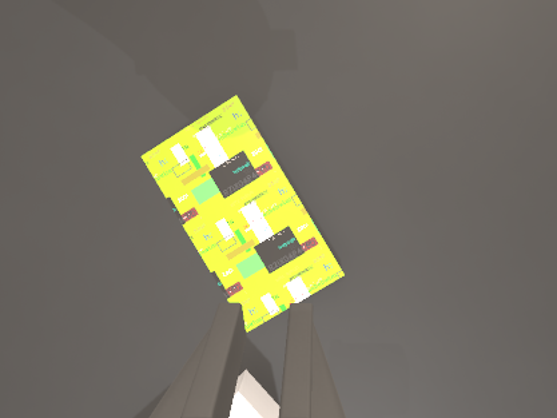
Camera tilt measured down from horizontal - 85°
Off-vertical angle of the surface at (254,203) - 82°
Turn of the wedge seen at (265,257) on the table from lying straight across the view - 59°
